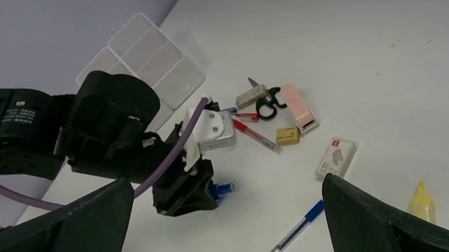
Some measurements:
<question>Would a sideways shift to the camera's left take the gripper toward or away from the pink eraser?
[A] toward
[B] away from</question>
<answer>[B] away from</answer>
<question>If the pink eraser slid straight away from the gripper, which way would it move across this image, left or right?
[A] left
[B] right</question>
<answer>[B] right</answer>
